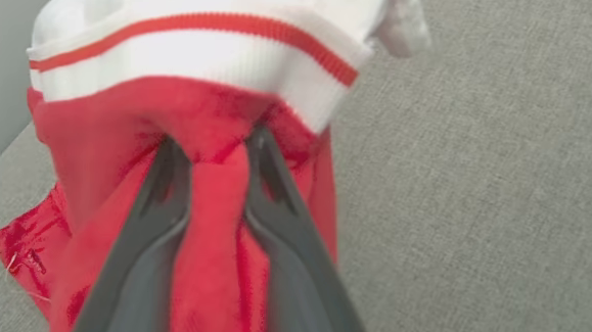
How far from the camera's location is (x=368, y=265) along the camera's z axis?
25.2 cm

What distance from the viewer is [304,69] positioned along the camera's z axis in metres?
0.092

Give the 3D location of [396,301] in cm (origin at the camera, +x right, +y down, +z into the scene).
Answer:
(4.3, 6.0, 24.5)

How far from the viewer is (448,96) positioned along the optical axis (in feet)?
0.946

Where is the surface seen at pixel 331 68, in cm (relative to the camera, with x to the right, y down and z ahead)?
(0.6, -1.8, 9.3)

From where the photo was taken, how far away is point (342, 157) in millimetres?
277

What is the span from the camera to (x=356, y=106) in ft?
0.951

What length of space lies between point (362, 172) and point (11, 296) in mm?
204

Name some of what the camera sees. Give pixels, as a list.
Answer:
- white striped sleeve band (198,53)

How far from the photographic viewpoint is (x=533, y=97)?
285 millimetres

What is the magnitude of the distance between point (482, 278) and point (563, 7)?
6.70 inches

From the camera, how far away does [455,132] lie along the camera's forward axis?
0.914ft

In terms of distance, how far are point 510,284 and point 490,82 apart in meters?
0.108

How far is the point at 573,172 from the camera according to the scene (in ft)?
0.874
